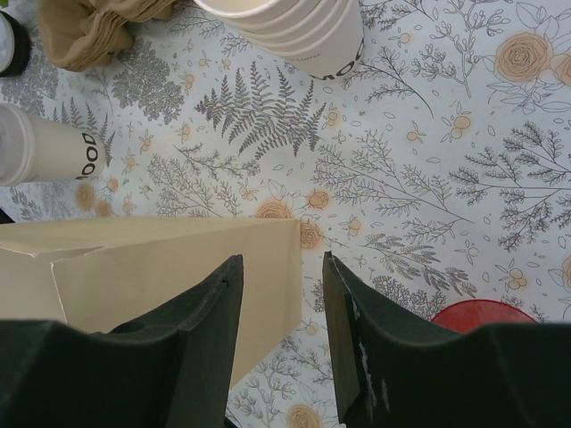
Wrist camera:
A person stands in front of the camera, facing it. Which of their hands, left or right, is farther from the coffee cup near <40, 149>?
Left
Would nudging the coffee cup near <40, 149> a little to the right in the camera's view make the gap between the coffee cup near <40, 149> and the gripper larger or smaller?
Smaller
